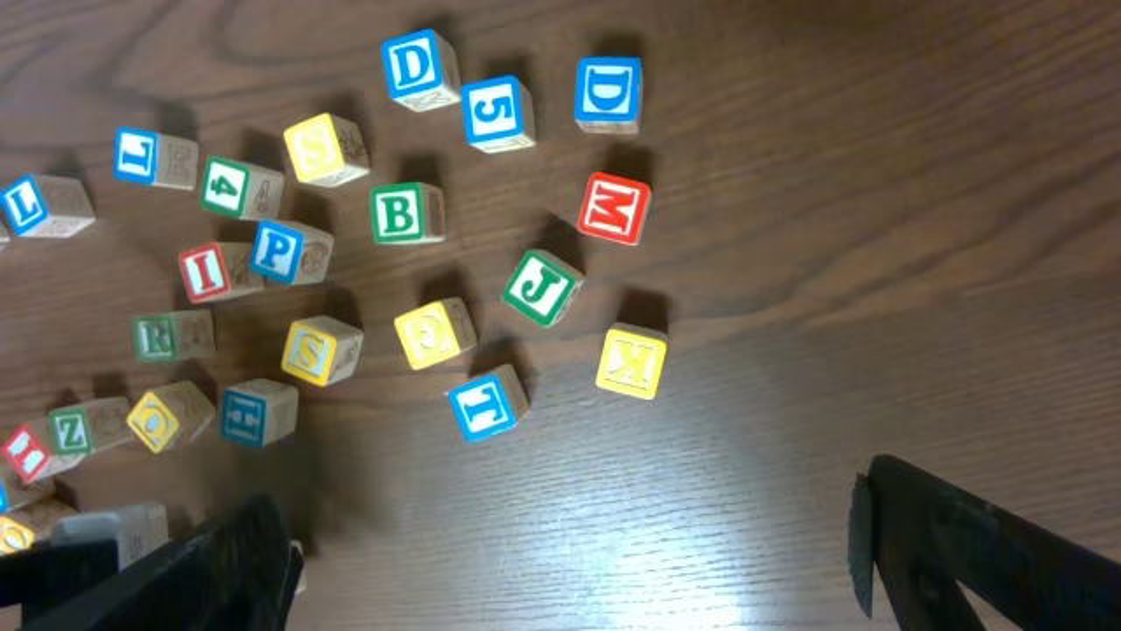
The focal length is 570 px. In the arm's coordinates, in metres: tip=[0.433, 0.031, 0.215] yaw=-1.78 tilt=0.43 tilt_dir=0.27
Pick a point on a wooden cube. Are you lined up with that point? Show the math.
Wooden cube: at (48, 207)
Going straight down, the gripper lands at: (636, 364)
Gap right in the image ≈ -0.364 m
Gap up in the image ≈ 0.086 m
Image right, in the arm's axes = (cos(yaw), sin(yaw)) = (cos(-1.78), sin(-1.78)) = (-0.208, -0.978)
Image up, in the arm's axes = (-sin(yaw), cos(yaw)) = (0.978, -0.208)
Move = gap right * image right + gap up * image up = -0.364 * (-0.208, -0.978) + 0.086 * (0.978, -0.208) = (0.160, 0.338) m
Goal = tip + move = (0.433, 0.031) + (0.160, 0.338) = (0.593, 0.369) m
Length of the move = sqrt(0.160^2 + 0.338^2) = 0.374 m
Lined up (within 0.02 m)? 0.374 >= 0.02, so no
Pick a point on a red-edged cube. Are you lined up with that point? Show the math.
Red-edged cube: at (617, 195)
Going straight down, the gripper lands at: (636, 364)
Gap right in the image ≈ -0.010 m
Gap up in the image ≈ 0.083 m
Image right, in the arm's axes = (cos(yaw), sin(yaw)) = (cos(-1.78), sin(-1.78)) = (-0.208, -0.978)
Image up, in the arm's axes = (-sin(yaw), cos(yaw)) = (0.978, -0.208)
Move = gap right * image right + gap up * image up = -0.010 * (-0.208, -0.978) + 0.083 * (0.978, -0.208) = (0.083, -0.007) m
Goal = tip + move = (0.433, 0.031) + (0.083, -0.007) = (0.516, 0.024) m
Length of the move = sqrt(0.083^2 + (-0.007)^2) = 0.083 m
Lined up (within 0.02 m)? 0.083 >= 0.02, so no
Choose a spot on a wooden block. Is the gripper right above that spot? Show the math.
Wooden block: at (496, 97)
Going straight down, the gripper lands at: (636, 364)
Gap right in the image ≈ -0.071 m
Gap up in the image ≈ 0.133 m
Image right, in the arm's axes = (cos(yaw), sin(yaw)) = (cos(-1.78), sin(-1.78)) = (-0.208, -0.978)
Image up, in the arm's axes = (-sin(yaw), cos(yaw)) = (0.978, -0.208)
Move = gap right * image right + gap up * image up = -0.071 * (-0.208, -0.978) + 0.133 * (0.978, -0.208) = (0.145, 0.042) m
Goal = tip + move = (0.433, 0.031) + (0.145, 0.042) = (0.578, 0.073) m
Length of the move = sqrt(0.145^2 + 0.042^2) = 0.151 m
Lined up (within 0.02 m)? 0.151 >= 0.02, so no
